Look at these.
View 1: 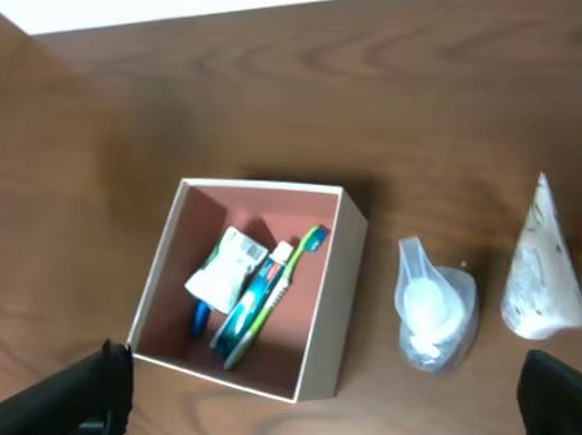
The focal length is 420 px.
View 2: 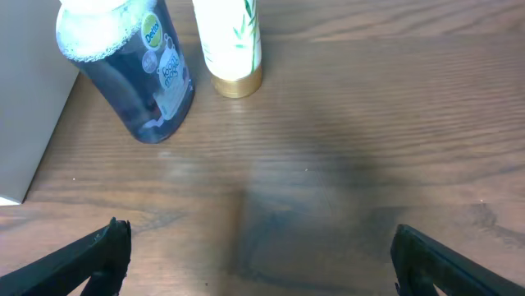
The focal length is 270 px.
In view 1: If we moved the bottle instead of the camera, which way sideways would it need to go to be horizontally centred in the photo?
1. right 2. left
2.
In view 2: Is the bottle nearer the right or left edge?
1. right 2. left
2.
